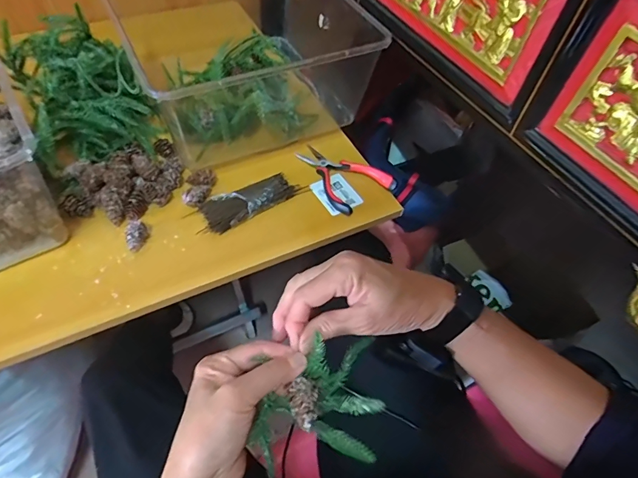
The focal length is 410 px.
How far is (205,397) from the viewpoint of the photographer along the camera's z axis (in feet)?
0.940

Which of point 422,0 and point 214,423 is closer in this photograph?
point 214,423

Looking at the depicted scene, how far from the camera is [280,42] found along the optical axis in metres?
0.725

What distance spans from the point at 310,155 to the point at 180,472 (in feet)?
1.382

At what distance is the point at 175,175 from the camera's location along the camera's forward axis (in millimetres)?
513

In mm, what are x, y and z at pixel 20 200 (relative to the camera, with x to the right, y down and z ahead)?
(-311, -40, 422)

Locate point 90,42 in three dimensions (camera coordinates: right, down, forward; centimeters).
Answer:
(-30.4, -26.2, 54.2)

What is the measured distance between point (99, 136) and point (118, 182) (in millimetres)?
87

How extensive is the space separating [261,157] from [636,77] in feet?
1.397

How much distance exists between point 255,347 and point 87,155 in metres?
0.362

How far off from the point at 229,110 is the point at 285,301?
0.327 m

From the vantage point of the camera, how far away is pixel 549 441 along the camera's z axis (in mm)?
335

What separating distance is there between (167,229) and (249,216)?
9.8cm

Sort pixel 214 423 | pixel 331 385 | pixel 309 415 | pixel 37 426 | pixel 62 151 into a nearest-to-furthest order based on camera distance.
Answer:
pixel 214 423 → pixel 309 415 → pixel 331 385 → pixel 62 151 → pixel 37 426

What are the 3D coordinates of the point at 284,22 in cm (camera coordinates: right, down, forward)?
(-6.1, -37.7, 71.7)

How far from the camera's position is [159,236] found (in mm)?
479

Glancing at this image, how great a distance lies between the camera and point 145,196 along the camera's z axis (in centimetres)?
49.5

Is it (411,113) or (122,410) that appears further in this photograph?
(411,113)

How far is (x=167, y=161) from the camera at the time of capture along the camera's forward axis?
1.745 feet

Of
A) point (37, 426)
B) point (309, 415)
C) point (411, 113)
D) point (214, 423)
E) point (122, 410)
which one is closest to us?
point (214, 423)

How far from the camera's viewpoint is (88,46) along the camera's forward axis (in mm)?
531

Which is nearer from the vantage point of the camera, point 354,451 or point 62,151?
point 354,451

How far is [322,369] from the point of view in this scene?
0.324 meters
